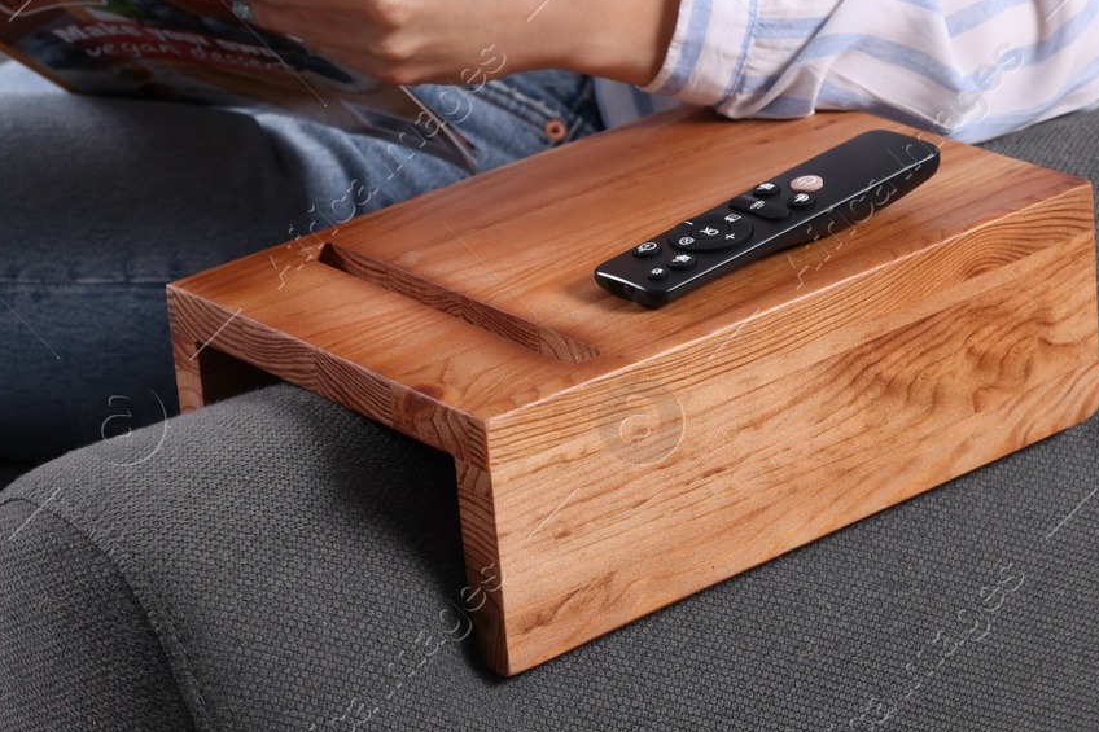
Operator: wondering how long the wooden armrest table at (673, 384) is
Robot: Best guess, 309 millimeters.
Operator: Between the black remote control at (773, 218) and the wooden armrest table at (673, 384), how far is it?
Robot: Looks like 87 millimeters.
